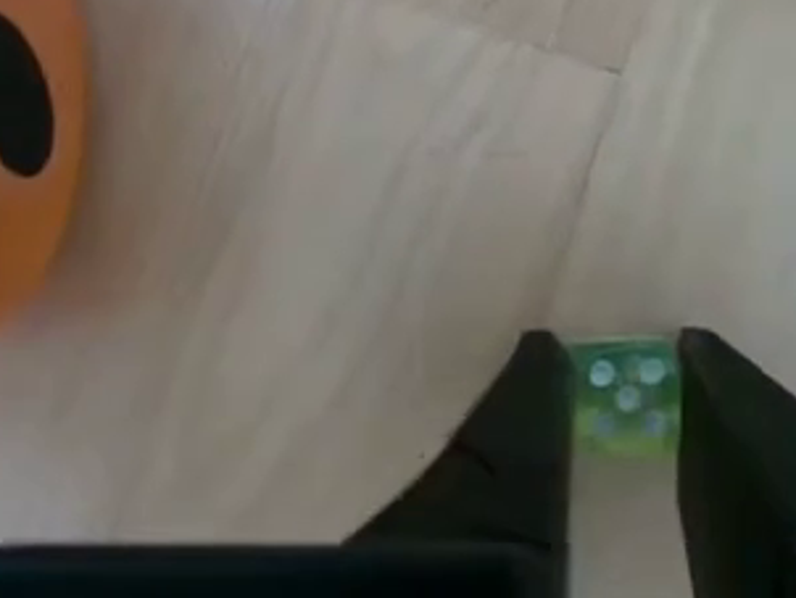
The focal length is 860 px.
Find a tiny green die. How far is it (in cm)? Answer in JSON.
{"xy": [623, 364], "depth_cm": 9.8}
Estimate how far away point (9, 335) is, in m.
0.09
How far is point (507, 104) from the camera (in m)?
0.10
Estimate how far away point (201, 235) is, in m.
0.10
